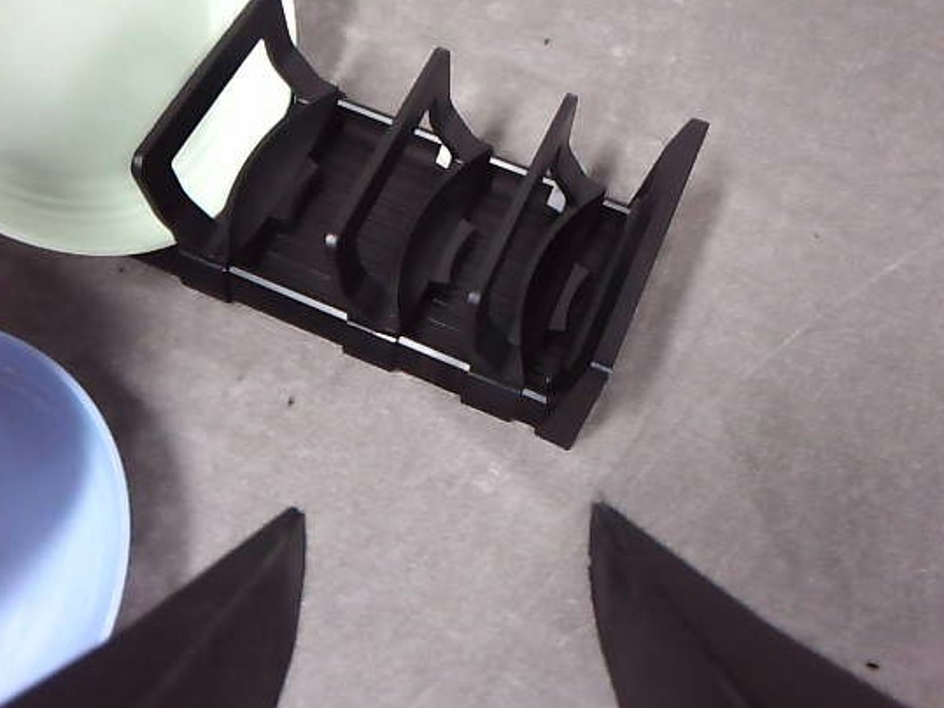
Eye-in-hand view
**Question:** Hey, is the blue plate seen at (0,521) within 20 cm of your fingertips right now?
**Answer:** no

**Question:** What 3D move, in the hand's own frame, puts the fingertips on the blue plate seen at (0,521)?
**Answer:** left by 17.2 cm, down by 10.3 cm and forward by 15.7 cm

